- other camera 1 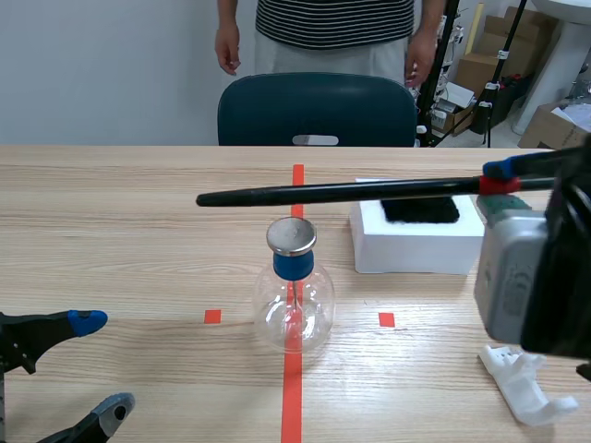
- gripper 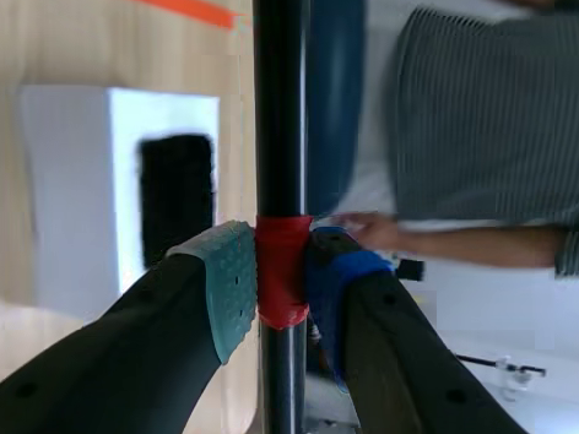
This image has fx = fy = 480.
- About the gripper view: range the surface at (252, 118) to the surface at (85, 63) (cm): 23.5
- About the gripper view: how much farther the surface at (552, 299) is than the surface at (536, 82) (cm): 118.6
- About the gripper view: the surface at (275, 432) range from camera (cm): 13.7
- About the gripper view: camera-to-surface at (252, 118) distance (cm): 57.0
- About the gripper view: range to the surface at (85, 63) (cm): 35.9
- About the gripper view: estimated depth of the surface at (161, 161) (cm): 32.9
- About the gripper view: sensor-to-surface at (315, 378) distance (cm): 236.2
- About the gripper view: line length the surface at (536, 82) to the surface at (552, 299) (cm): 147.6
